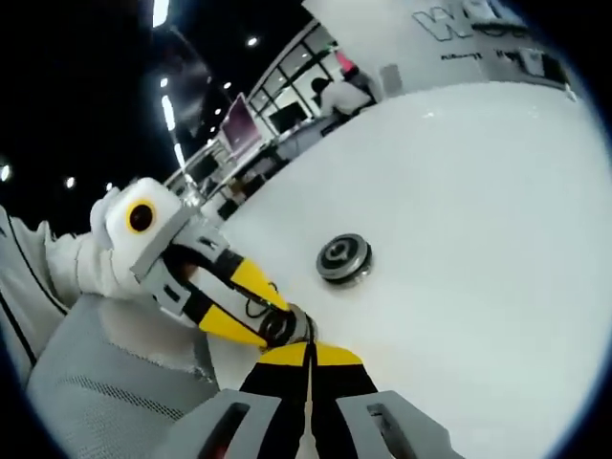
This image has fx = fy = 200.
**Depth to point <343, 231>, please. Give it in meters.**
~0.200 m.

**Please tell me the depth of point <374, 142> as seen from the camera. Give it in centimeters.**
~36.3 cm.

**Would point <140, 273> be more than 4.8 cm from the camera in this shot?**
Yes.

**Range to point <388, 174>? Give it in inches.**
~9.2 in.

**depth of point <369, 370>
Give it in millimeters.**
~91 mm.

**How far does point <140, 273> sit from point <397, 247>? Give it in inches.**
~8.1 in.

